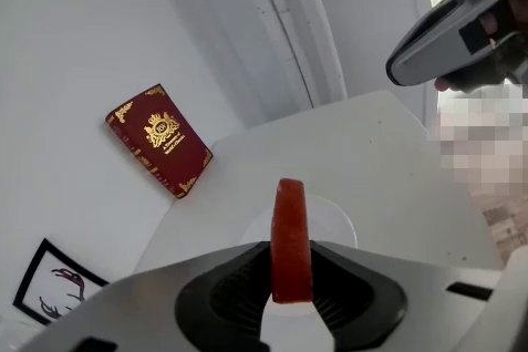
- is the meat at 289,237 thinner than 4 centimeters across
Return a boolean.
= true
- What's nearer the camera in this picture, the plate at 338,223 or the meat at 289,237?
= meat
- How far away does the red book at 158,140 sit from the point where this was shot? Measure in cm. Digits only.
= 36.5
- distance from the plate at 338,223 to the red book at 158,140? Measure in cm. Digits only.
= 43.9
